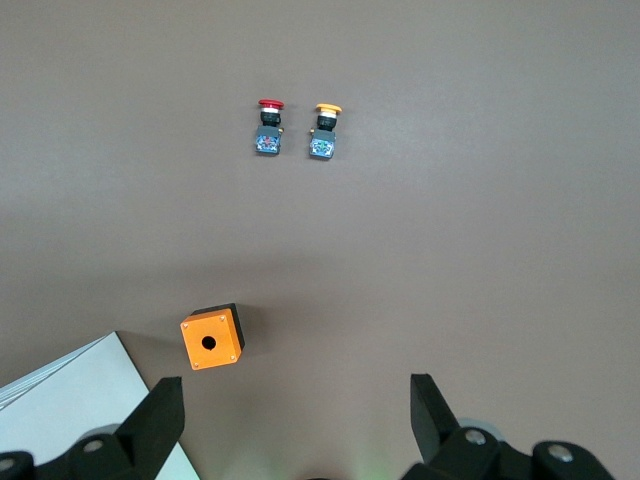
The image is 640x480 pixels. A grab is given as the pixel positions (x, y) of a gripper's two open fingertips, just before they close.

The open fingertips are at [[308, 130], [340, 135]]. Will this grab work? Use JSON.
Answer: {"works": true}

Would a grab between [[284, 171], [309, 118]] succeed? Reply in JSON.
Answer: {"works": false, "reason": "misses"}

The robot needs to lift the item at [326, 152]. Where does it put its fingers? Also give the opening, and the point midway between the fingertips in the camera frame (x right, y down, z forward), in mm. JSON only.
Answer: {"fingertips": [[307, 129], [341, 135]], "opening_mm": 52, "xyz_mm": [3, -168, 596]}

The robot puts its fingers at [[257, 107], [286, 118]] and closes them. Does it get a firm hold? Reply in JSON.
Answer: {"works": true}

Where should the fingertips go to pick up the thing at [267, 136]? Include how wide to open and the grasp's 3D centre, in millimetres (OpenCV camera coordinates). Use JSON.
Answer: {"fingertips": [[253, 126], [290, 130]], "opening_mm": 57, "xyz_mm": [-78, -174, 596]}

